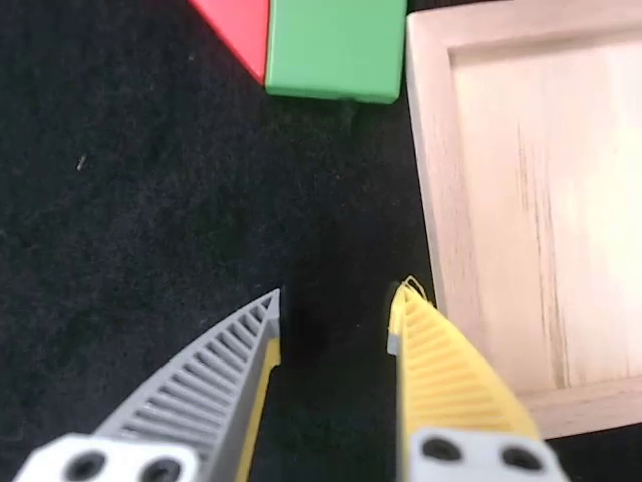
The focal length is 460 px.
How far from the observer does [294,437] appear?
13.1 centimetres

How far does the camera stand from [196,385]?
0.090 metres

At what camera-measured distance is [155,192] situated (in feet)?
0.405

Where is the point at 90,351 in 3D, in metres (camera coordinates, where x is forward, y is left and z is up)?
(0.125, 0.060, -0.032)

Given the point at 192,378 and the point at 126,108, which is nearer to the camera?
the point at 192,378

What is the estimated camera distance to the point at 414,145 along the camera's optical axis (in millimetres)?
126

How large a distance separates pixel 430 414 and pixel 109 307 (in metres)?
0.088

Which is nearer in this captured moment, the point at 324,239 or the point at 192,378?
the point at 192,378

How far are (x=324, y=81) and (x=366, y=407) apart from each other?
9.0cm

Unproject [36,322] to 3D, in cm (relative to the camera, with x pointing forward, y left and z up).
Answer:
(12.4, 7.4, -2.4)

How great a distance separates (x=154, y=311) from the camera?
12.6cm

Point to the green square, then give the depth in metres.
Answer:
[336,45], 0.116 metres

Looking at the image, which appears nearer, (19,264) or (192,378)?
(192,378)

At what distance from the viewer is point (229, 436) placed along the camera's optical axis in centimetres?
8.0

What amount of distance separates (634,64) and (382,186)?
0.079 m

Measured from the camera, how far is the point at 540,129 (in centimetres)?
12.7

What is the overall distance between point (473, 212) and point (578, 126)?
3.8 centimetres

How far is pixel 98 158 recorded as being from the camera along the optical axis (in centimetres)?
12.2
